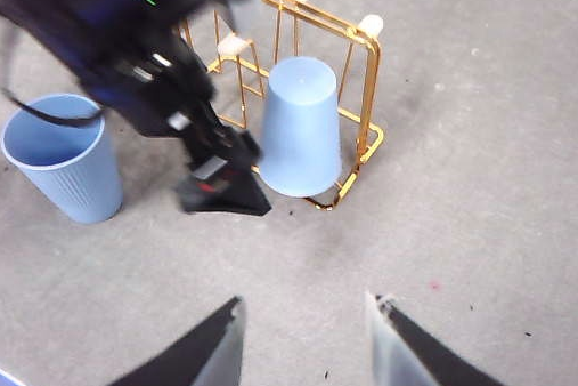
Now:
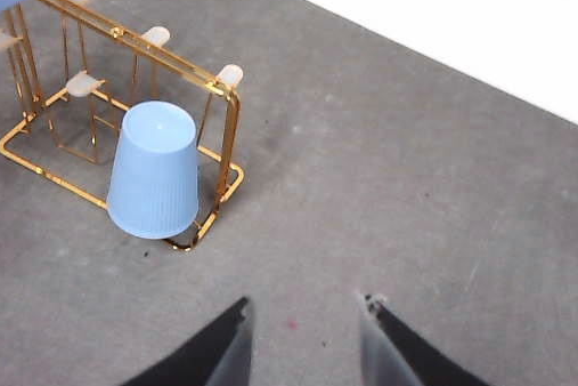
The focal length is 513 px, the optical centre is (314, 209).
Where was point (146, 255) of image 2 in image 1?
[291, 213]
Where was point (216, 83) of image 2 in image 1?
[356, 32]
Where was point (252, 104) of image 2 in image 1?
[391, 63]
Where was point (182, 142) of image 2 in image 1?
[323, 94]
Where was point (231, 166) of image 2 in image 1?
[371, 126]
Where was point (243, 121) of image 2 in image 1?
[382, 81]
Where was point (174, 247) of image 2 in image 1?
[317, 206]
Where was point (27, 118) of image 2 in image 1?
hidden
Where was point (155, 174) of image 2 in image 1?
[298, 129]
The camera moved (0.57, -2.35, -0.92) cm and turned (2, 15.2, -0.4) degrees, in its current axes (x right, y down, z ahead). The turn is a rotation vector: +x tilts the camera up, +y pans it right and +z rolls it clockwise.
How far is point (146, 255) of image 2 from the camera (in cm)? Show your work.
In image 1: (291, 213)
Lens distortion: small
Corrected for the turn = (291, 213) rotated by (-2, -15.2, 0.4) degrees = (149, 231)
Disparity in y = 231 − 255 = -24 px
Pixels from centre = 231 − 209 = 22 px
Depth = (focal length × move down − pixels from centre × move ahead) ÷ disparity = (513 × (-2.35) − 22 × (-0.92)) ÷ (-24) = (-1205.55 − (-20.24)) ÷ (-24) = -1185.31 ÷ (-24) = 49.4 cm
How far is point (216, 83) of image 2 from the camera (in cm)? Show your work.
In image 1: (356, 32)
Lens distortion: small
Corrected for the turn = (356, 32) rotated by (-2, -15.2, 0.4) degrees = (220, 50)
Disparity in y = 50 − 83 = -33 px
Pixels from centre = 50 − 209 = -159 px
Depth = (focal length × move down − pixels from centre × move ahead) ÷ disparity = (513 × (-2.35) − (-159) × (-0.92)) ÷ (-33) = (-1205.55 − 146.28) ÷ (-33) = -1351.83 ÷ (-33) = 41.0 cm
